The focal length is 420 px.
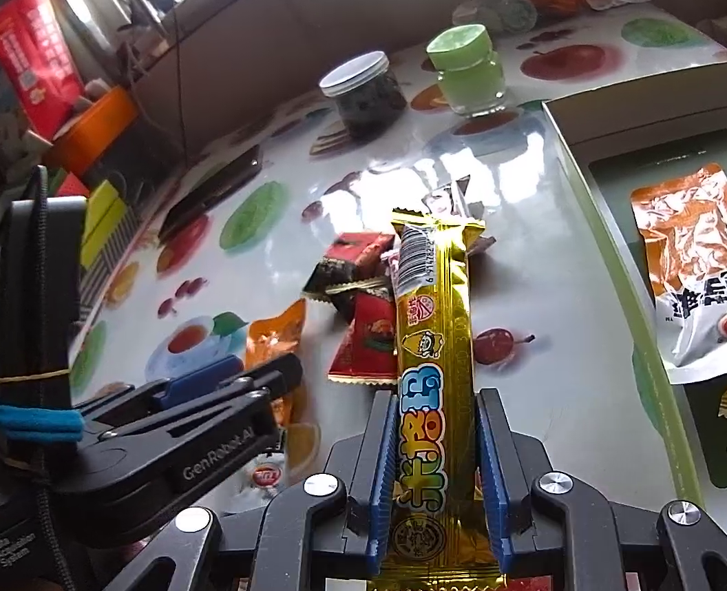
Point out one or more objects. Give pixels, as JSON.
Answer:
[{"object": "box", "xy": [577, 181]}]

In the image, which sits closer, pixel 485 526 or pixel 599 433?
pixel 485 526

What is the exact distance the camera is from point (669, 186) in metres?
0.164

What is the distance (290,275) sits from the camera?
0.959 ft

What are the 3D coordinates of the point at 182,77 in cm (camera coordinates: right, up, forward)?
(-33.2, 37.3, 62.5)

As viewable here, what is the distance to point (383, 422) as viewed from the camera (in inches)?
4.07

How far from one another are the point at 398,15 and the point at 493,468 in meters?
0.624

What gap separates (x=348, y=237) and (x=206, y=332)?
13.1cm

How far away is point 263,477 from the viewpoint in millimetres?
198

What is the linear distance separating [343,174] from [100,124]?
0.529 meters

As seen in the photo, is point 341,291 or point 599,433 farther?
point 341,291

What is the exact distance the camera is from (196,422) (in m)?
0.129

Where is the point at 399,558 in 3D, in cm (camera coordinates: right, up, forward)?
(0.7, -6.8, 9.4)

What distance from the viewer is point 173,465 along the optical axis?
107 millimetres

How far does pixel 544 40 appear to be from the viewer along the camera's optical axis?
36.1cm

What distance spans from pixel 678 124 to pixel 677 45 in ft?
0.503

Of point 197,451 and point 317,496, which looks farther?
point 197,451

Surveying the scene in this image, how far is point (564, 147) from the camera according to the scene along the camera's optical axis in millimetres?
183
